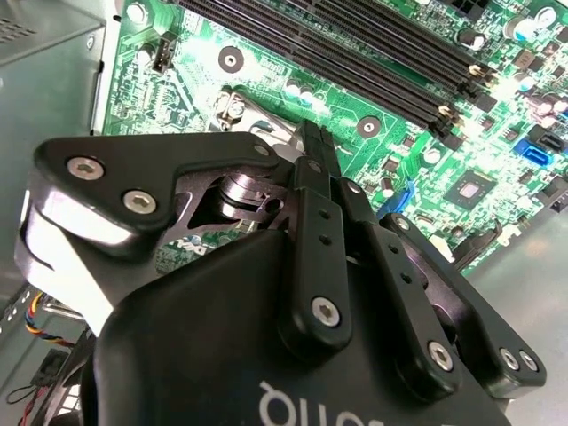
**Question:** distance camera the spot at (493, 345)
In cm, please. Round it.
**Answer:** The camera is 9 cm from the spot at (493, 345).

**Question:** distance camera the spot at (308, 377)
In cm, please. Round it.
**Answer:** The camera is 6 cm from the spot at (308, 377).

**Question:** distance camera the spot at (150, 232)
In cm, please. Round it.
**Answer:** The camera is 7 cm from the spot at (150, 232).

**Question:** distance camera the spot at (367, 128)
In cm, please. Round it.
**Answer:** The camera is 18 cm from the spot at (367, 128).

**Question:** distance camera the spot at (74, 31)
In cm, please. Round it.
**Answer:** The camera is 14 cm from the spot at (74, 31).

